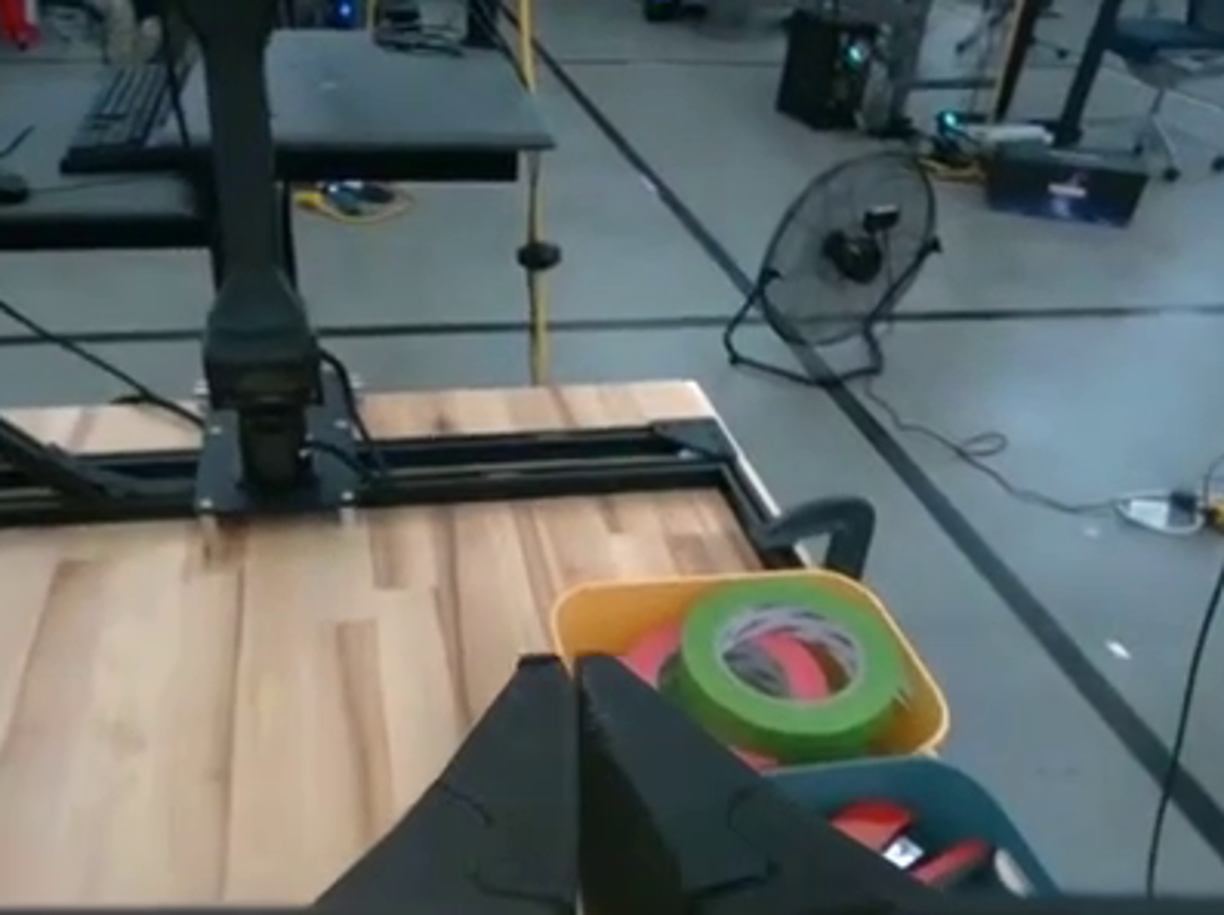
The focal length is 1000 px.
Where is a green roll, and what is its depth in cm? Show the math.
Pixel: (796, 731)
Edge pixels: (683, 628), (891, 714)
Span in pixels = sqrt((891 - 683)^2 + (714 - 628)^2) = 225 px
True span ≈ 12.0 cm
Depth = focal length * true span / span in pixels = 1000 * 12.0 / 225 = 53.3 cm
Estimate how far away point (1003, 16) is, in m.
4.649
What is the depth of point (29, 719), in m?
0.615
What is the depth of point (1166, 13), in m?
4.443
